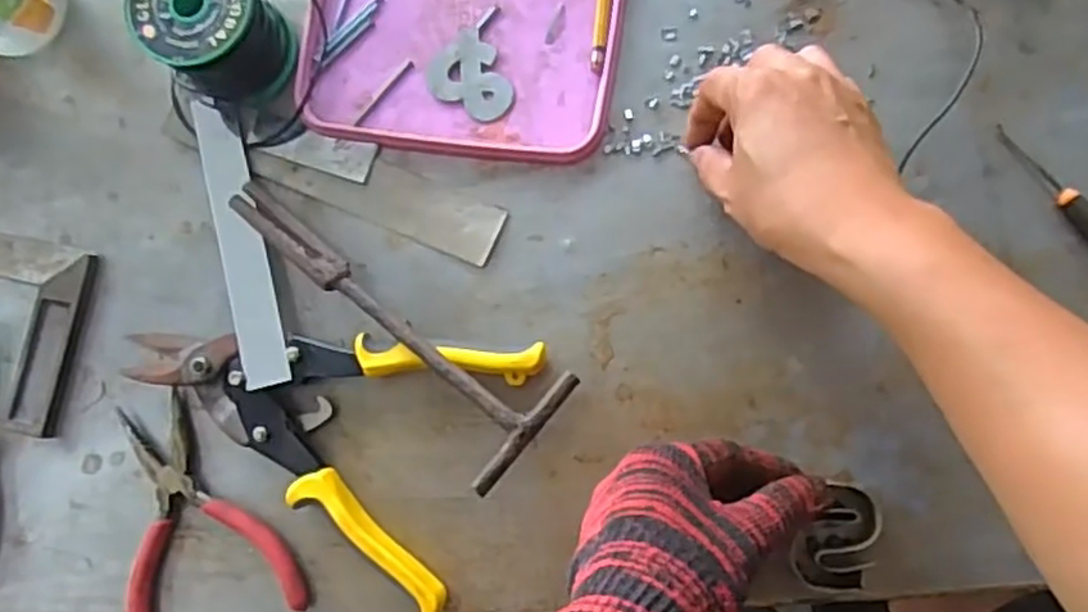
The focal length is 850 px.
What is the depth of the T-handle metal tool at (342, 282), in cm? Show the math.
Edges: (232, 196), (529, 445)
Actual size across the line of sight ~ 21.7 cm
Size in pixels = sqrt((529 - 232)**2 + (445 - 196)**2) = 388 px
Depth = focal length * actual size / size in pixels = 850 * 21.7 / 388 = 47.5 cm
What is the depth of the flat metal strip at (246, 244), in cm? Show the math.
Edges: (212, 106), (268, 387)
Actual size across the line of sight ~ 16.6 cm
Size in pixels = sqrt((268 - 212)**2 + (387 - 106)**2) = 287 px
Depth = focal length * actual size / size in pixels = 850 * 16.6 / 287 = 49.2 cm
